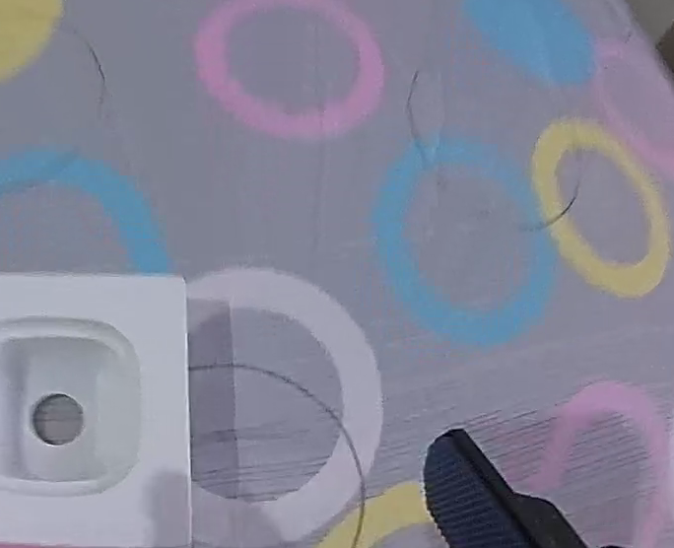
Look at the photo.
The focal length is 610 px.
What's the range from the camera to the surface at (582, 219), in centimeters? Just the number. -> 30.9
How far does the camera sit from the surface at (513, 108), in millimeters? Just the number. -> 326
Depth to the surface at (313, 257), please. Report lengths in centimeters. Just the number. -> 25.2
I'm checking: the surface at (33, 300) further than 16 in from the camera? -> No
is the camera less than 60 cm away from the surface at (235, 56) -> Yes
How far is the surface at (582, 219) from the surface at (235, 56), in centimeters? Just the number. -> 20.0
